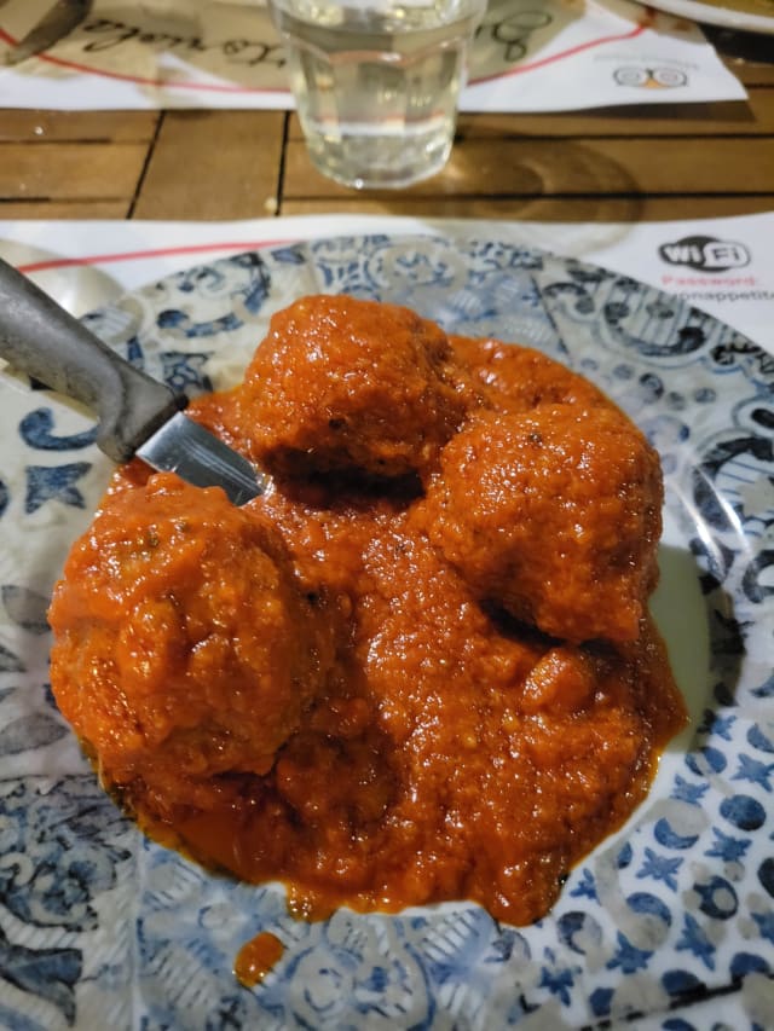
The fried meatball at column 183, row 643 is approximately 6 centimeters in width.
